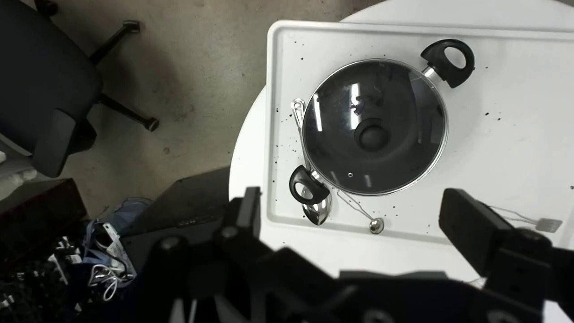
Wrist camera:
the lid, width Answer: about 253 millimetres
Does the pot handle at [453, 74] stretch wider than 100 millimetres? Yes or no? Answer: no
